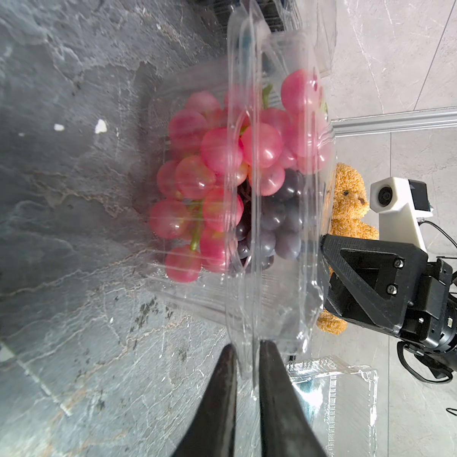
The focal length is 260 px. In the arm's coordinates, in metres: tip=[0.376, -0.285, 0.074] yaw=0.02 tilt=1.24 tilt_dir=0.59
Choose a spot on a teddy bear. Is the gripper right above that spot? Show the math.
Teddy bear: pixel (352, 208)
Where the gripper would land: (129, 339)
Offset right in the picture ≈ 0.420 m
Offset up in the picture ≈ 0.093 m
Picture right, in the arm's axes = (cos(yaw), sin(yaw)) = (cos(0.02), sin(0.02)) = (1.000, 0.020)
Picture up, in the arm's axes = (-sin(yaw), cos(yaw)) = (-0.020, 1.000)
Move = offset right × picture right + offset up × picture up = 0.420 × (1.000, 0.020) + 0.093 × (-0.020, 1.000) = (0.418, 0.101) m
Target = tip + move = (0.376, -0.285) + (0.418, 0.101) = (0.794, -0.184) m
Length of the move = √(0.418² + 0.101²) = 0.430 m
Lined up (within 0.02 m)? 0.430 ≥ 0.02, so no
